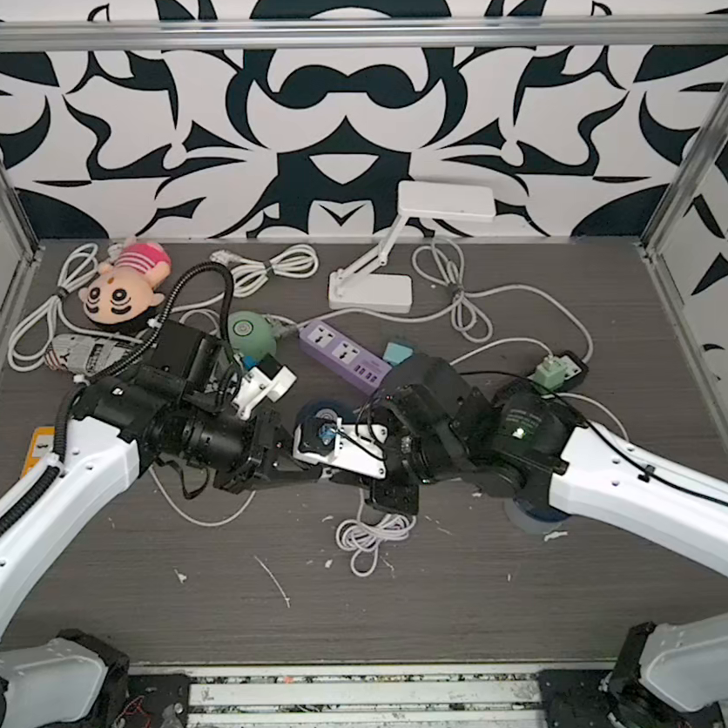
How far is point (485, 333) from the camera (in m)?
1.086
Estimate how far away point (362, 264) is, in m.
1.086
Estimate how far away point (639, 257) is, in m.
1.222
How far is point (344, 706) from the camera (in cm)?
76.7
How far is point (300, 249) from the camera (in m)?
1.157
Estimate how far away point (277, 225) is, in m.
1.244
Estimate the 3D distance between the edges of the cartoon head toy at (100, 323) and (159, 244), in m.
0.175
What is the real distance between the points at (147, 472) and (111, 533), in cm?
38.4
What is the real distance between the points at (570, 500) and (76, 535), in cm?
38.5
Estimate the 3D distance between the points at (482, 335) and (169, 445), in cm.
64.2
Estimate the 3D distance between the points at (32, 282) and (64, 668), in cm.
77.0
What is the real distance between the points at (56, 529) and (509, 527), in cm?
62.7
